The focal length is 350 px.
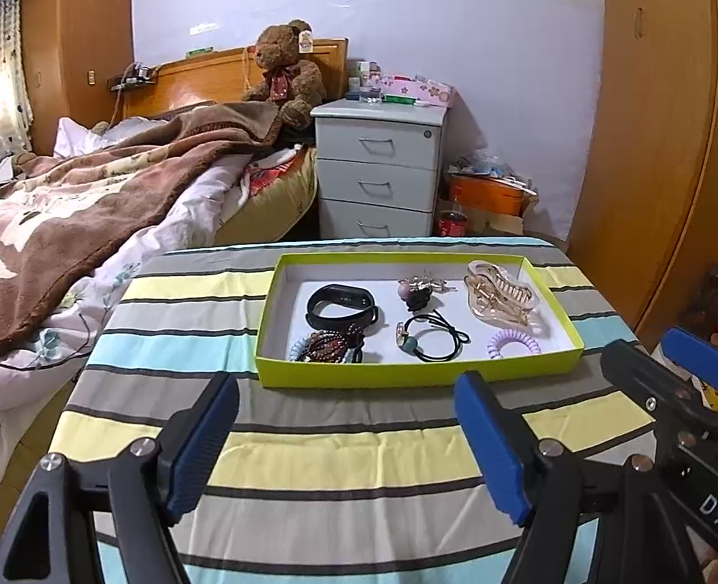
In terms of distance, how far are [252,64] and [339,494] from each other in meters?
1.683

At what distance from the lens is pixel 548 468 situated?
2.62 inches

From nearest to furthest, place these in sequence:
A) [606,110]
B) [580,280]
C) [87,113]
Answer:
[580,280] → [606,110] → [87,113]

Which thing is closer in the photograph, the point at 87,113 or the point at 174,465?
the point at 174,465

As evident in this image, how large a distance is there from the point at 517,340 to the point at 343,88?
4.245ft

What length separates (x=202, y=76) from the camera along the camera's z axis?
1.396m

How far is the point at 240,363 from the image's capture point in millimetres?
282

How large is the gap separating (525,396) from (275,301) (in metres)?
0.243

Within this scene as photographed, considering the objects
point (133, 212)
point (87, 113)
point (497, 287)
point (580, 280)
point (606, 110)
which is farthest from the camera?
point (87, 113)

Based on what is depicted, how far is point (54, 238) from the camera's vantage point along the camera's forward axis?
0.514m

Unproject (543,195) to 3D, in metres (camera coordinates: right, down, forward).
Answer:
(0.811, -0.414, 1.336)

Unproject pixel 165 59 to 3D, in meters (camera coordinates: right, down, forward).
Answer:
(-1.106, -1.340, 1.452)

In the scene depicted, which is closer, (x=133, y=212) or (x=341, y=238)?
(x=133, y=212)

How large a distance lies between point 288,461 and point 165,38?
221.7cm

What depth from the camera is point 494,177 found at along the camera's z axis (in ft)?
4.062

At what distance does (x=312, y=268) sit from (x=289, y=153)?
83.9 cm

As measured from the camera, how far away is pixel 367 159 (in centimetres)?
102.4

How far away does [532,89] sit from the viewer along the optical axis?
1.110 metres

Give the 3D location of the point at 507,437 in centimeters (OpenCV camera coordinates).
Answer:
(3.9, 3.8, 7.9)

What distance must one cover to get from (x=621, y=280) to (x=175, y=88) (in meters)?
2.148

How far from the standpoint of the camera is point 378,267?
0.376 m

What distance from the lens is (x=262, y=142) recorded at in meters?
0.999

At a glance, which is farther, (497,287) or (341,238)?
(341,238)
